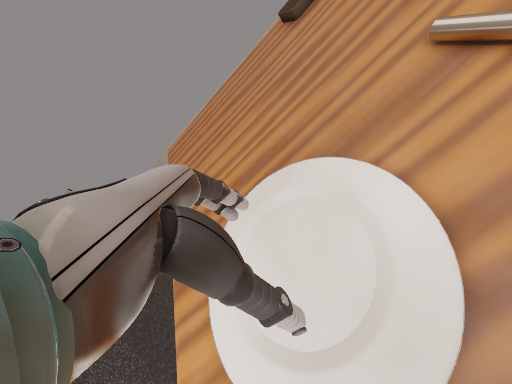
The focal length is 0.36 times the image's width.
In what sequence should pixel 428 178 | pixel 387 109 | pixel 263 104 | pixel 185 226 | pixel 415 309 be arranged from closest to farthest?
pixel 185 226 → pixel 415 309 → pixel 428 178 → pixel 387 109 → pixel 263 104

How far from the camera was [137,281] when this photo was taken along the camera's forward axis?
0.197 feet

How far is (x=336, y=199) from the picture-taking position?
239mm

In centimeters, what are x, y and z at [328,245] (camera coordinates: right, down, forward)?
(8.0, 5.9, 22.1)

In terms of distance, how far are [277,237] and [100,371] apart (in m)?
0.507

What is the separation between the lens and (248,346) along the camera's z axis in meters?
0.217

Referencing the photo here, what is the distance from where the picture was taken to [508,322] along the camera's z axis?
129 mm

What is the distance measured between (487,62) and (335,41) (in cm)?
28.1

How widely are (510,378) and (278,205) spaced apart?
9.11 inches

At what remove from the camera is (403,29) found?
309 millimetres

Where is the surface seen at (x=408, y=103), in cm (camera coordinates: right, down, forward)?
(18.7, -10.9, 24.5)

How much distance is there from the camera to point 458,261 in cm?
15.6

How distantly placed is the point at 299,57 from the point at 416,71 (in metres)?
0.299

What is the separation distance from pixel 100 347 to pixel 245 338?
0.702 ft

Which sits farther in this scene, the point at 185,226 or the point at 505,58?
the point at 505,58

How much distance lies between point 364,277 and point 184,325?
0.905 feet

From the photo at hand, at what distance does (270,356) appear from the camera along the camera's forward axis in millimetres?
200

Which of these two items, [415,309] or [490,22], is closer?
[415,309]

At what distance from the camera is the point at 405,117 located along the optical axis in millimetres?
239

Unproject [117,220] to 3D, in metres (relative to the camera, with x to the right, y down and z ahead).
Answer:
(-0.042, 0.009, 0.061)

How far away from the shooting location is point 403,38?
300 millimetres

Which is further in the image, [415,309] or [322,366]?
[322,366]

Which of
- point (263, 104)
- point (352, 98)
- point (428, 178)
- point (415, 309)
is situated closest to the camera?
point (415, 309)
